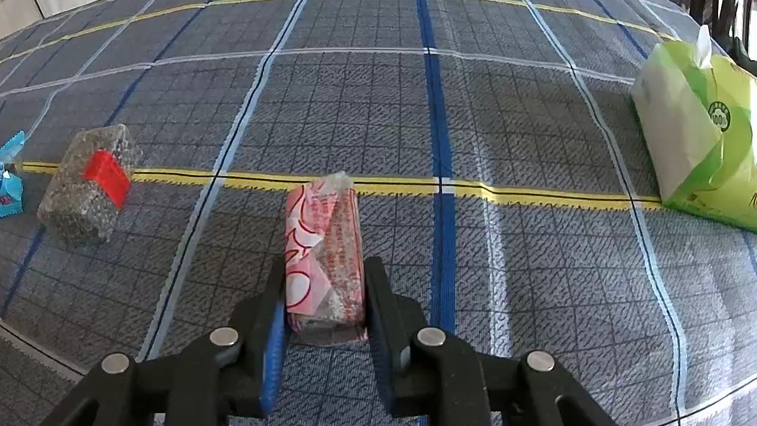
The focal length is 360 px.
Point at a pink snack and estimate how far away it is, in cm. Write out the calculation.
Pixel: (324, 236)
Endpoints: (286, 260), (362, 257)
Size in pixels = sqrt((362 - 286)^2 + (260 - 257)^2) = 76 px
Real size: about 2.2 cm
Depth = focal length * real size / size in pixels = 360 * 2.2 / 76 = 10.4 cm
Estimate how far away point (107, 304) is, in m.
0.130
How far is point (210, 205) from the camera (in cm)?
15.9
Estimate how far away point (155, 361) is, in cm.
6.9
